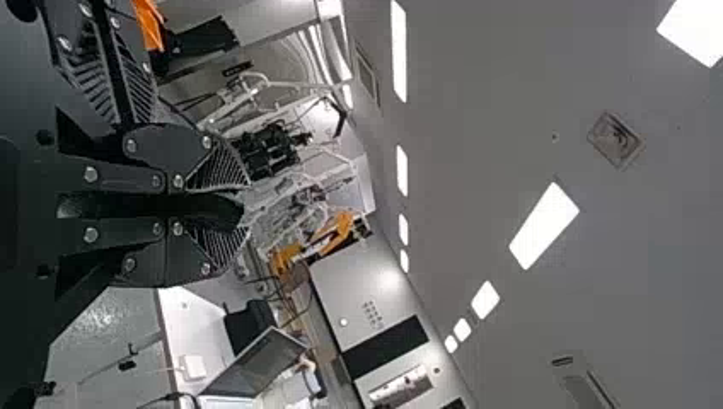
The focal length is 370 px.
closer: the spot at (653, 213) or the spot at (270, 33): The spot at (653, 213)
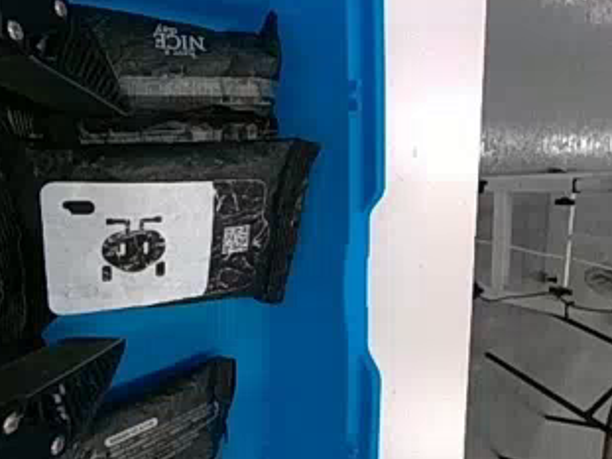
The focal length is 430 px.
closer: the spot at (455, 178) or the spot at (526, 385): The spot at (455, 178)
